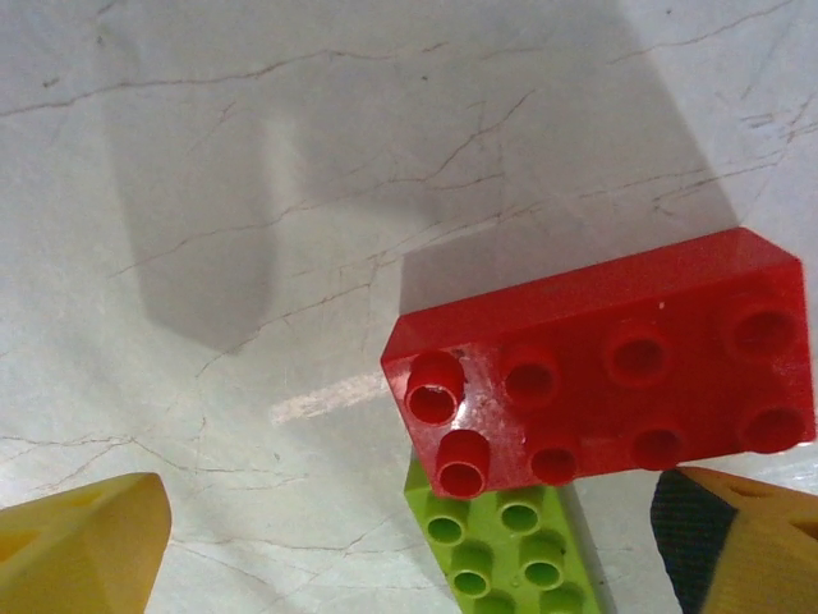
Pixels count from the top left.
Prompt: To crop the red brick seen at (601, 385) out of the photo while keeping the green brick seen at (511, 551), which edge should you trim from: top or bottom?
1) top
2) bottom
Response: 1) top

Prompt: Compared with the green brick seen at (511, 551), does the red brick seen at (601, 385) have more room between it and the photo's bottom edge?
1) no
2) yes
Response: 2) yes

